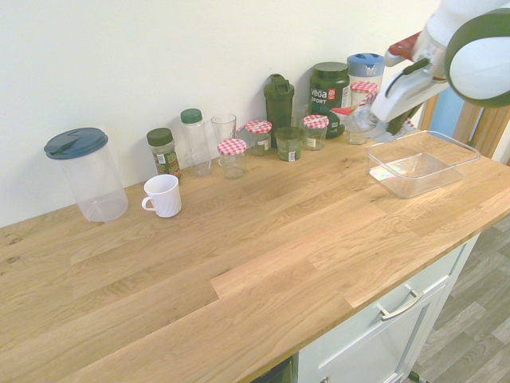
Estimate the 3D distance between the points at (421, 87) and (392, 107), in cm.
5.1
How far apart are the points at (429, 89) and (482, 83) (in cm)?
19.5
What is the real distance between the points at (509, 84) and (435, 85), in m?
0.214
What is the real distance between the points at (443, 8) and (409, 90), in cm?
10.9
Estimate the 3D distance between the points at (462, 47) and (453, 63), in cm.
1.8
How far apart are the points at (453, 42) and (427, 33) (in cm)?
12.8
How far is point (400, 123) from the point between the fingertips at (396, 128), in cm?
3.4
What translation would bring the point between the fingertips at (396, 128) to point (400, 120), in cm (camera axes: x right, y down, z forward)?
-0.9, -0.8, -3.8
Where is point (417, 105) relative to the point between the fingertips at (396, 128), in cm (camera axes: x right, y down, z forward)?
0.6, -2.7, -7.4
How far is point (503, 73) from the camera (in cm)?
31.5
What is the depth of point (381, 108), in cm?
51.3
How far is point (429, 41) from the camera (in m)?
0.450
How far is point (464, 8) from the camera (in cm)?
39.1
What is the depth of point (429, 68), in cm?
46.8
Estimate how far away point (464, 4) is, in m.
0.388
